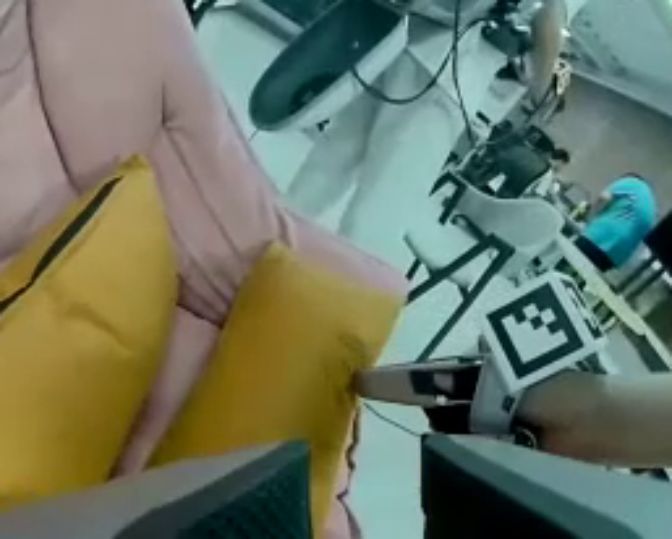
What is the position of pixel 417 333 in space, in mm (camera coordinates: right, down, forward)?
(356, 286, 1709)

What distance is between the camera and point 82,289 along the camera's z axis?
0.269 m

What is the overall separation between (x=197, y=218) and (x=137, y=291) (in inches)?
5.85

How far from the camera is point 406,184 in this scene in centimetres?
103.1

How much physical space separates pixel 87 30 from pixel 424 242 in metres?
1.075

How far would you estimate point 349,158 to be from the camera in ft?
3.656

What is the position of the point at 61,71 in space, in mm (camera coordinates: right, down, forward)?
(-278, -193, 329)

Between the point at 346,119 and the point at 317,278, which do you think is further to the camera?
the point at 346,119

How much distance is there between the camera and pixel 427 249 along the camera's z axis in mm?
1231

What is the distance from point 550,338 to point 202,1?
4.541 ft

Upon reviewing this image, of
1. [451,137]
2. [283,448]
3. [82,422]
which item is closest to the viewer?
[283,448]

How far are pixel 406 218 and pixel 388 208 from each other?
0.070 meters

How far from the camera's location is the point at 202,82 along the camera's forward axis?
42.7cm

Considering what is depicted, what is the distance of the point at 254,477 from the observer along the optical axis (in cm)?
9.0

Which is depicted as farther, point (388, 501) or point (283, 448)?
point (388, 501)

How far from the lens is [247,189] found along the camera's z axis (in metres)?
0.482

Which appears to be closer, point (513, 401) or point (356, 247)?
point (513, 401)

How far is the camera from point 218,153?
1.492 ft

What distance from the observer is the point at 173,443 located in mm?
342

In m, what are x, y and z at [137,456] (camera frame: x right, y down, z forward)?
(-0.185, 0.174, 0.331)

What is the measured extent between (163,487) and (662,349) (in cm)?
367.0

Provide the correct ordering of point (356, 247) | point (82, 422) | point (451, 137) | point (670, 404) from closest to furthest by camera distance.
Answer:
point (670, 404) < point (82, 422) < point (356, 247) < point (451, 137)

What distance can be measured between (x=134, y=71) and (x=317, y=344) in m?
0.345
